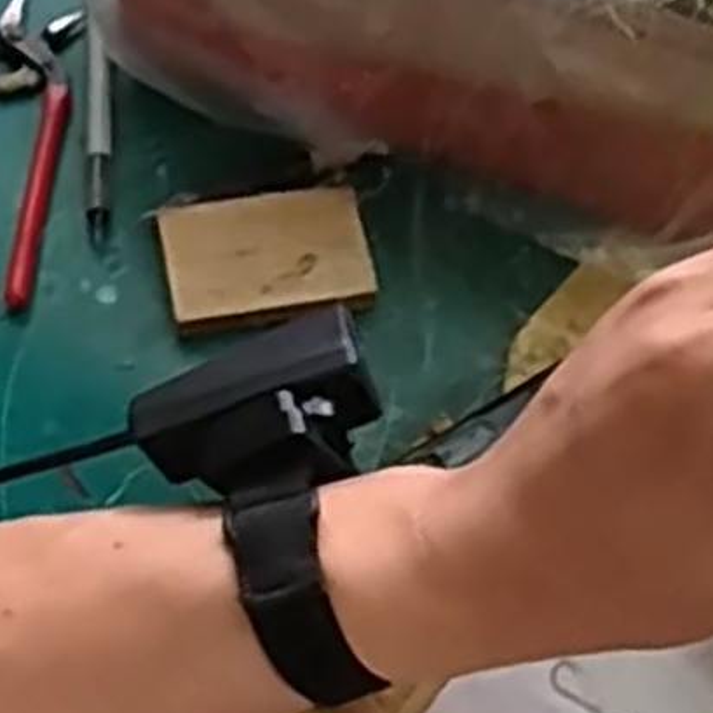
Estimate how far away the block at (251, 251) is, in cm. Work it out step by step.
Edges: (163, 275), (368, 240)
Real size ≈ 7.5 cm
Apparent size = sqrt((368 - 163)^2 + (275 - 240)^2) = 208 px
Focal length ≈ 1320 px
Distance = focal length * real size / apparent size = 1320 * 7.5 / 208 = 47.6 cm
